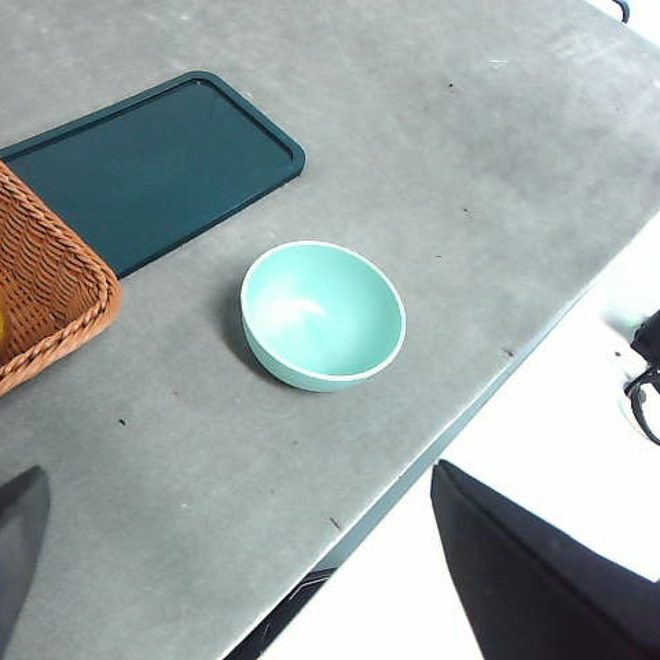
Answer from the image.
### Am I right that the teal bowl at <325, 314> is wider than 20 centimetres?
No

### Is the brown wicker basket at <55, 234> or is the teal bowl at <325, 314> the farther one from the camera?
Comparing how far the brown wicker basket at <55, 234> and the teal bowl at <325, 314> are from the camera, the farther is the teal bowl.

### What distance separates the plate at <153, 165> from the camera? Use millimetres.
The distance between the lens and the plate at <153, 165> is 563 millimetres.

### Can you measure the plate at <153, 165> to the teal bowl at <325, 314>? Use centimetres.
The distance separating the plate at <153, 165> and the teal bowl at <325, 314> is roughly 21.0 centimetres.

